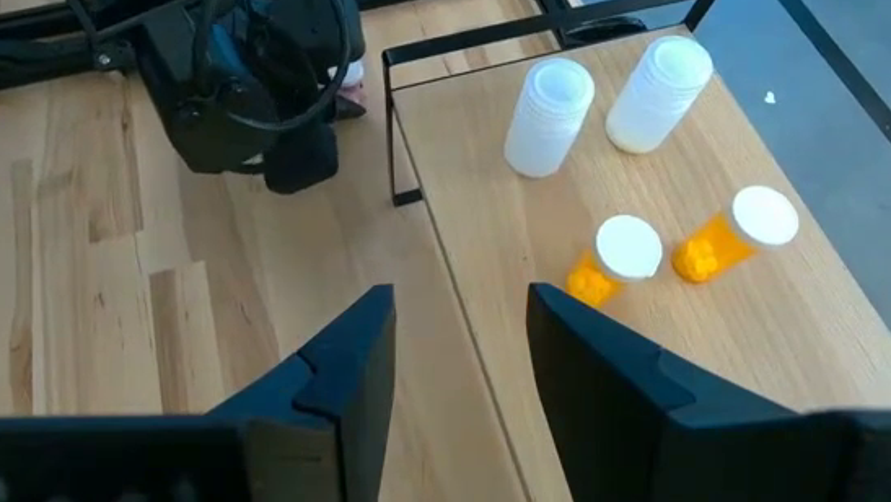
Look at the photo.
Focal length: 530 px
1. Which side border of the image, right or left, has more space between it and the yellow bottle near (754, 227)?
[A] left
[B] right
A
2. If the yellow bottle near (754, 227) were pushed farther away from the gripper in the camera view, which side of the gripper would it end up on, left or right?
[A] left
[B] right
B
3. If one sentence says the white cap near (627, 240) is not left of centre and another says the white cap near (627, 240) is not right of centre, which sentence is wrong, the first or the second?
[A] the second
[B] the first
A
